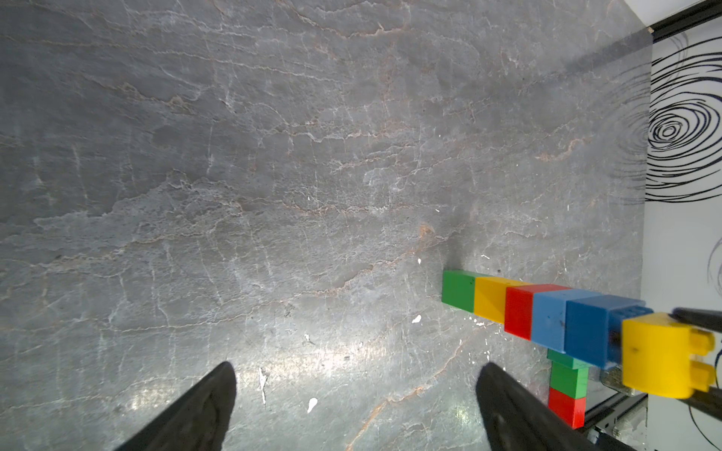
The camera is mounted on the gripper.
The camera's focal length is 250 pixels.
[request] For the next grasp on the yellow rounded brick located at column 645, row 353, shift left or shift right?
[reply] right
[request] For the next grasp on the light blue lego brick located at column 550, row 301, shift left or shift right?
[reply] right
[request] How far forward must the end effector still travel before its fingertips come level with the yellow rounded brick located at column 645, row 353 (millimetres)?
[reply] 28
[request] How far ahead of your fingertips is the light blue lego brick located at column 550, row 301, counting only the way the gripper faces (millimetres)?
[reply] 64
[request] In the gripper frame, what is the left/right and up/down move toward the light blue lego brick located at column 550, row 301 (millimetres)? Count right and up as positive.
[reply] [126, -26]
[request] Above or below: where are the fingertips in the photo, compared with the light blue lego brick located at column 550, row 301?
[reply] below
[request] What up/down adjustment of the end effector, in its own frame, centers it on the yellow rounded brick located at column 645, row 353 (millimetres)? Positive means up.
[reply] -26
